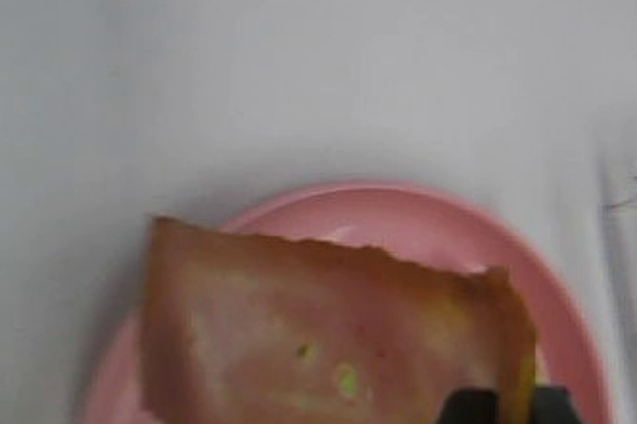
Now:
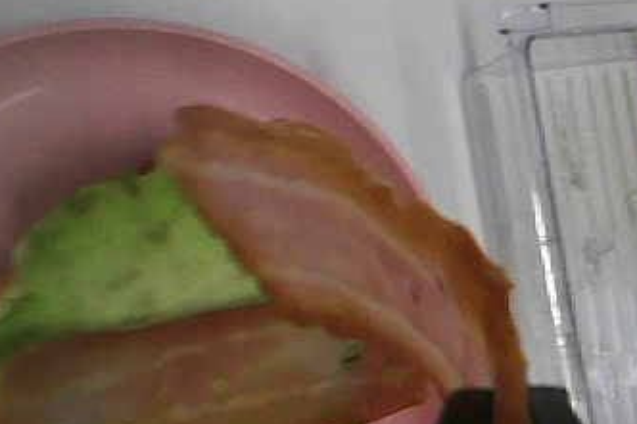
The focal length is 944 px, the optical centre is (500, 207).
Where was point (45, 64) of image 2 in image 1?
[301, 214]
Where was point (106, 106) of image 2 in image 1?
[338, 244]
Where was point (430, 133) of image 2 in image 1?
[574, 258]
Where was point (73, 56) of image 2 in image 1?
[321, 207]
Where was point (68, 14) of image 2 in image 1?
[308, 173]
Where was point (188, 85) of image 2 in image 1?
[397, 226]
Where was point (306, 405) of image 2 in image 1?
out of view
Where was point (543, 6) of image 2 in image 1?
out of view
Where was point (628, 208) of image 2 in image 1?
out of view
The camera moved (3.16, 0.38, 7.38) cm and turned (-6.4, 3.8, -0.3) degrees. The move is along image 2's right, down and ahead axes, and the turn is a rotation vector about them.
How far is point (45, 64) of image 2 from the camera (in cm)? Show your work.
In image 1: (301, 214)
Lens distortion: small
Corrected for the turn = (301, 214) rotated by (6.4, -3.8, 0.3) degrees = (233, 106)
Disparity in x = 233 - 45 = 188 px
Pixels from centre = 233 - 500 = -267 px
Depth = (focal length * move right - pixels from centre * move ahead) / disparity = (944 * 3.16 - (-267) * 7.38) / 188 = (2983.04 - (-1970.46)) / 188 = 4953.5 / 188 = 26.3 cm
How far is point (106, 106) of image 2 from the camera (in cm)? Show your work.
In image 1: (338, 244)
Lens distortion: small
Corrected for the turn = (338, 244) rotated by (6.4, -3.8, 0.3) degrees = (272, 137)
Disparity in x = 272 - 106 = 166 px
Pixels from centre = 272 - 500 = -228 px
Depth = (focal length * move right - pixels from centre * move ahead) / disparity = (944 * 3.16 - (-228) * 7.38) / 166 = (2983.04 - (-1682.64)) / 166 = 4665.68 / 166 = 28.1 cm
